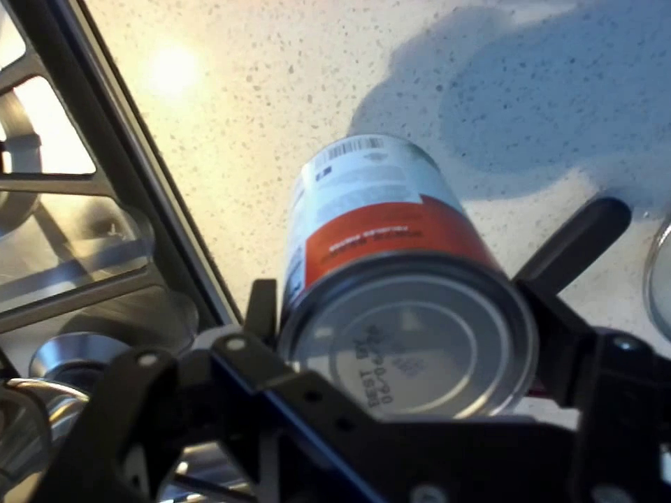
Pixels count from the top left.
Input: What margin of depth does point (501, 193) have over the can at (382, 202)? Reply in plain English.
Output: Point (501, 193) is 18.6 cm farther back.
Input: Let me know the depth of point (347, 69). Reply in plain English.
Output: I'd say 30.2 cm.
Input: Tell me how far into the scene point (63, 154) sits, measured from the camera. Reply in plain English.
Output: Maybe 33.8 cm.
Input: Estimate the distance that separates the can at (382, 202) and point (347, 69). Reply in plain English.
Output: About 17.0 cm.
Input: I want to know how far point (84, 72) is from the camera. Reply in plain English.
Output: Maybe 27.0 cm.
